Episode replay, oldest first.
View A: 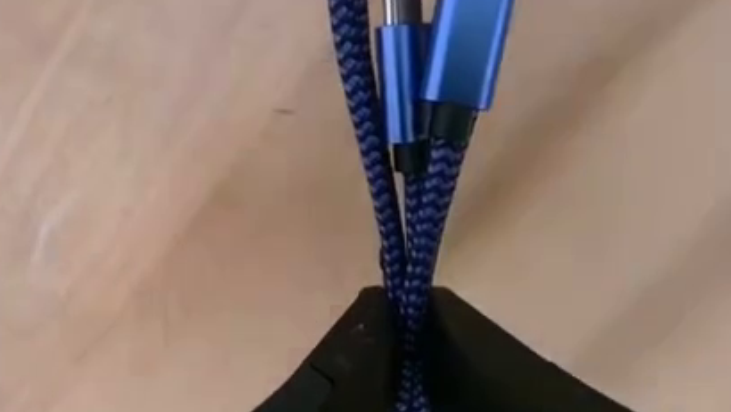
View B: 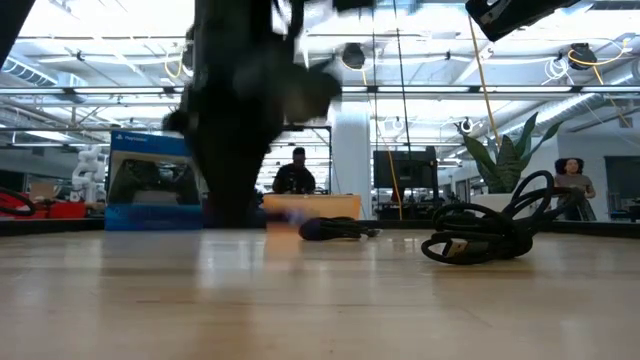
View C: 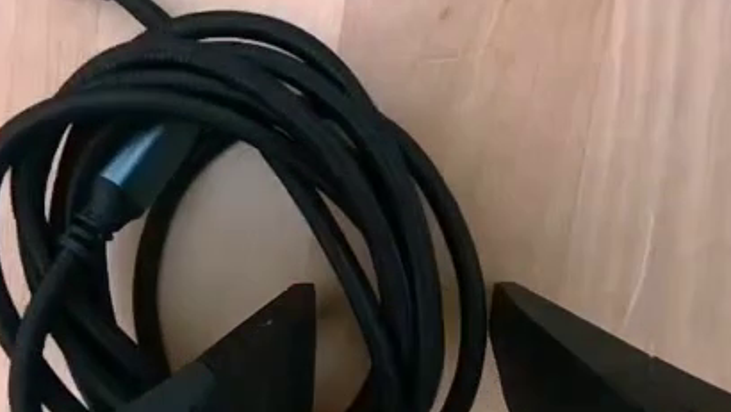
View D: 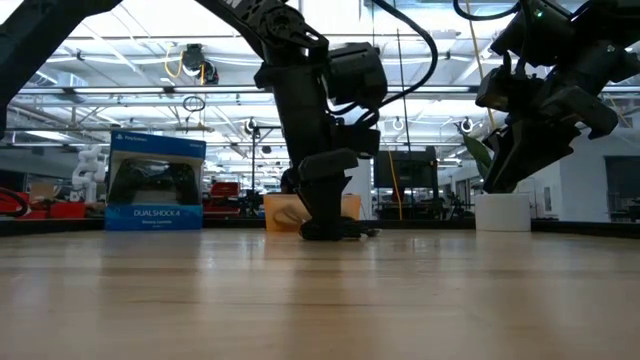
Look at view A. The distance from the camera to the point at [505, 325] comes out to 6.0 inches.
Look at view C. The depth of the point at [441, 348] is 3.8 inches.
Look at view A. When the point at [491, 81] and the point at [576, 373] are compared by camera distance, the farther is the point at [576, 373].
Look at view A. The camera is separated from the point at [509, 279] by 5.8 inches.
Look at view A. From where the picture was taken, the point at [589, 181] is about 5.5 inches away.
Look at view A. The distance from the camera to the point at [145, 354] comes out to 6.1 inches.
